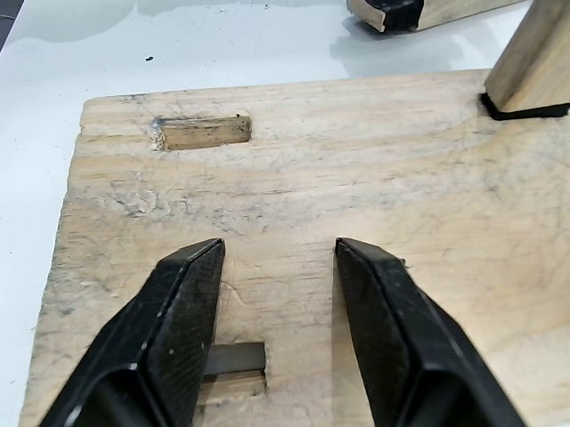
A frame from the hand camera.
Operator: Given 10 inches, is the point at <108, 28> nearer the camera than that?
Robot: Yes.
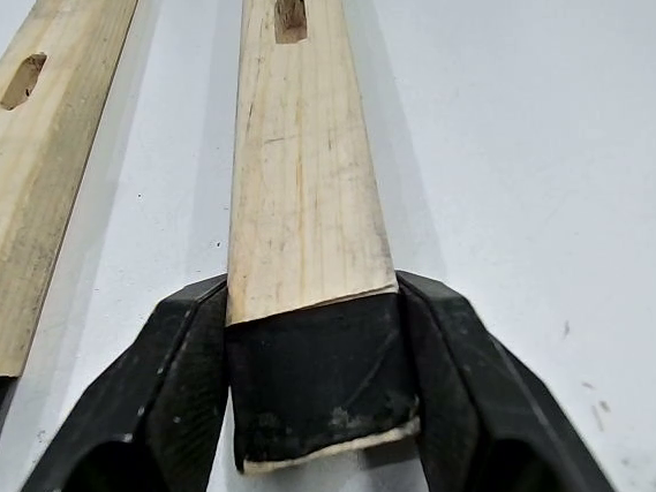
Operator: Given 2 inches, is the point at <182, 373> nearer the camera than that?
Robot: No.
